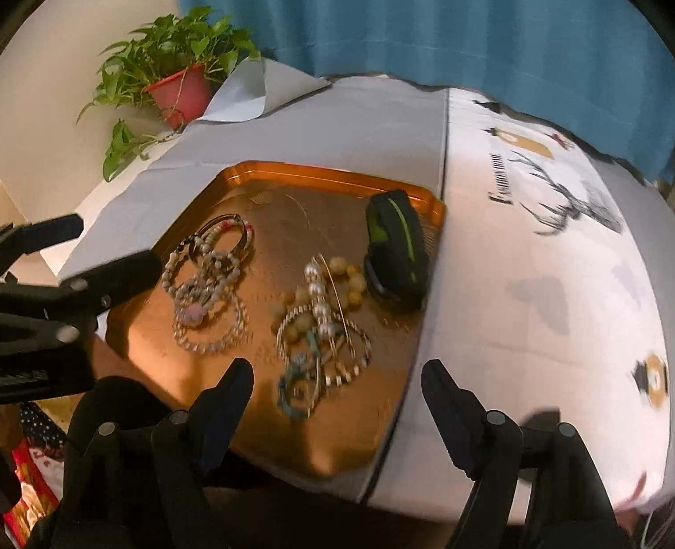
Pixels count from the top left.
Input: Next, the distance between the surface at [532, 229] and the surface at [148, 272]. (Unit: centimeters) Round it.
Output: roughly 31 centimeters
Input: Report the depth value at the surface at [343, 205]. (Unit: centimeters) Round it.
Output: roughly 26 centimeters
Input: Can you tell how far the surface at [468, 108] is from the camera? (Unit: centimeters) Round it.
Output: roughly 42 centimeters
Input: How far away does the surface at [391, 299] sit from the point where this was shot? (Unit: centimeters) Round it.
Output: roughly 18 centimeters
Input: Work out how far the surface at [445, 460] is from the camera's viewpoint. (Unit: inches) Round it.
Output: roughly 5 inches
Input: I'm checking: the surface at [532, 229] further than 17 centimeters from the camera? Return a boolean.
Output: true
